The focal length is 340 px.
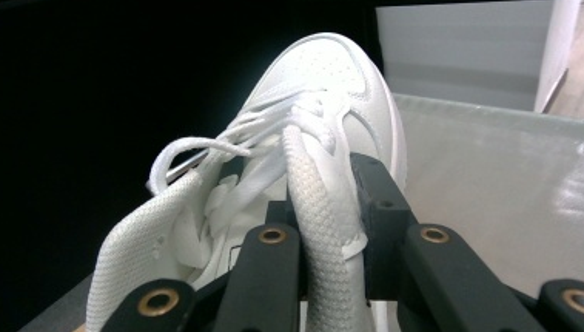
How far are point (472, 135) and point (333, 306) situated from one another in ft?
0.934

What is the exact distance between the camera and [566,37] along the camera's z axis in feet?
5.174

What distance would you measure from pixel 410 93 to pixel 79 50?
1491 mm

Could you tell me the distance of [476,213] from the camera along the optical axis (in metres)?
0.235

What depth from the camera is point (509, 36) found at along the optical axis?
4.349ft

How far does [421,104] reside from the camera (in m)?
0.361

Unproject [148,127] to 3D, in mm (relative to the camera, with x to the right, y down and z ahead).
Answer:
(-433, -118, 1029)

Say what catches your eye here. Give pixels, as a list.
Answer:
- sneaker (318, 116)

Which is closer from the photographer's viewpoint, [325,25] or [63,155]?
[63,155]

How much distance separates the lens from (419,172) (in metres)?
0.287

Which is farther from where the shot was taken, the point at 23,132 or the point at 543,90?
the point at 543,90

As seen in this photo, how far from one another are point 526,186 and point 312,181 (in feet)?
0.754

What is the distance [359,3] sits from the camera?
44.04 inches

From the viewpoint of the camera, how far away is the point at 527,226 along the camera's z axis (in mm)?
215

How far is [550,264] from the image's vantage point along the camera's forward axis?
18.9 cm

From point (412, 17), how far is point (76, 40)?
1370 millimetres

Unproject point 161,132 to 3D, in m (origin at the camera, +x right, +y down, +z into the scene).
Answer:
(-0.409, -0.107, 1.063)

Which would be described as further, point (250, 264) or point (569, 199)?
point (569, 199)
